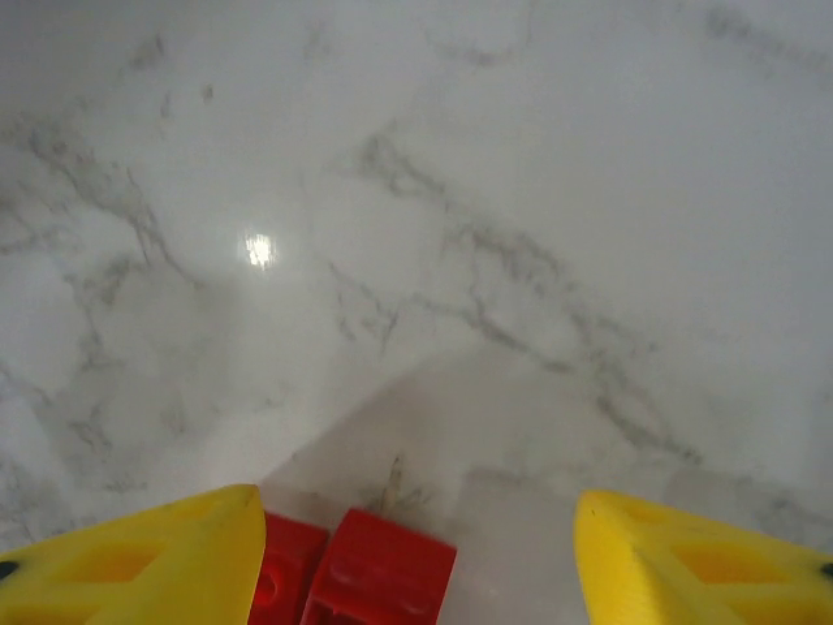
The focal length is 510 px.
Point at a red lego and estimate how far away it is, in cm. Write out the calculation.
Position in the image: (383, 573)
Edges: (321, 564), (441, 602)
Span in pixels = √((441 - 321)² + (602 - 564)²) = 126 px
Physical span ≈ 3.1 cm
Distance from the camera = focal length × physical span / span in pixels = 510 × 3.1 / 126 = 12.5 cm
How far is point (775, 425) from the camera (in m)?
0.13
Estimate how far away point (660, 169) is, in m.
0.13
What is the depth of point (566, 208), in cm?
13.8
